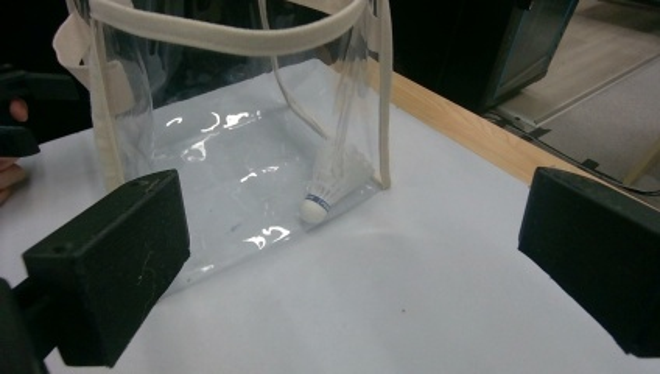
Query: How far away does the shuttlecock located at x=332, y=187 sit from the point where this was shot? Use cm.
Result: 35.6 cm
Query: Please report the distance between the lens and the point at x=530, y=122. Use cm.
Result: 162.5 cm
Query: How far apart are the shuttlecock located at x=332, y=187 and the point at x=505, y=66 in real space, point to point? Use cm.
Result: 149.3 cm
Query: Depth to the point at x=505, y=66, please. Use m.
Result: 1.506 m
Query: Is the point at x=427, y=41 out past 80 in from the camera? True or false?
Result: false
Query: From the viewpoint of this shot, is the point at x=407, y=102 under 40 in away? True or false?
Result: true
